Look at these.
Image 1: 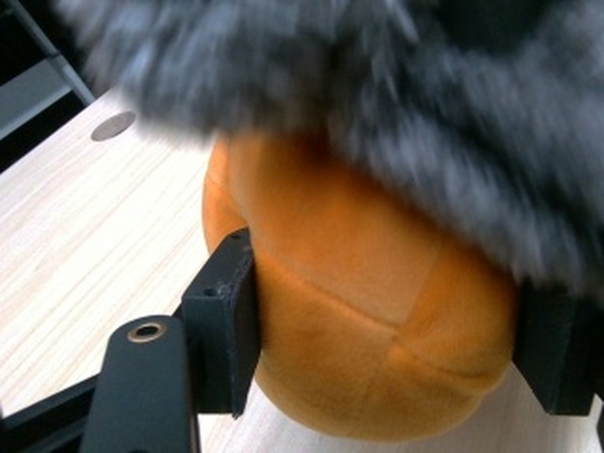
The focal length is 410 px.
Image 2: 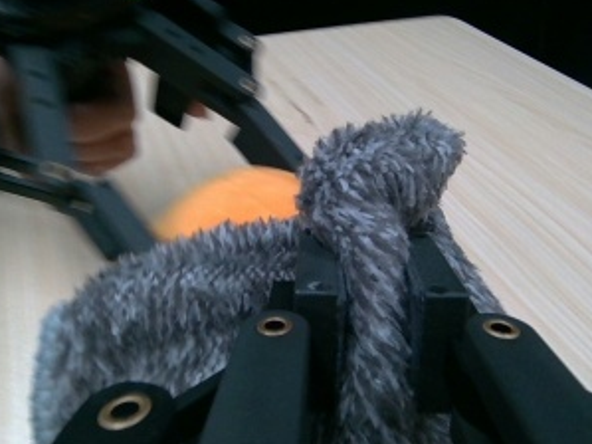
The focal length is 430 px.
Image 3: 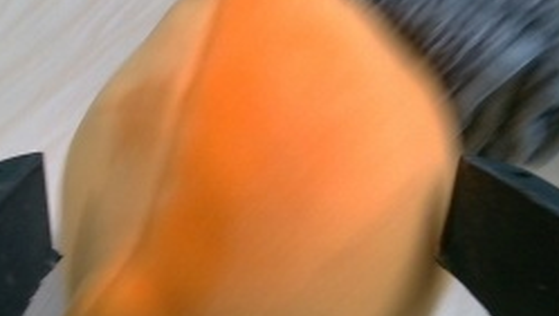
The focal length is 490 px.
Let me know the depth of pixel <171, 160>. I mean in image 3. 82 millimetres.
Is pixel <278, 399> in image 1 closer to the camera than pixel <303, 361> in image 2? Nope.
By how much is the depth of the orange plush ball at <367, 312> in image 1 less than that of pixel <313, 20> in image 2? 664 millimetres.
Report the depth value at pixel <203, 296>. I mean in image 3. 79 millimetres.
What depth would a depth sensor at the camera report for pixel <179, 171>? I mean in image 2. 331 millimetres.
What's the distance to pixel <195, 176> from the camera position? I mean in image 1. 329 millimetres.
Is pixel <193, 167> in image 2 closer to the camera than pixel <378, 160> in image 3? Nope.
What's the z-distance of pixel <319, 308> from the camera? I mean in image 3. 84 millimetres.
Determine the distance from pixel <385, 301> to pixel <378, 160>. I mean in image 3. 25 millimetres.
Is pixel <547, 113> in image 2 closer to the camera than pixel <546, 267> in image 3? Nope.
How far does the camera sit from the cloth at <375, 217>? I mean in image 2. 85 millimetres.
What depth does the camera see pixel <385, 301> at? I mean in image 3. 91 millimetres.
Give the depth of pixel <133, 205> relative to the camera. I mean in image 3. 84 millimetres.
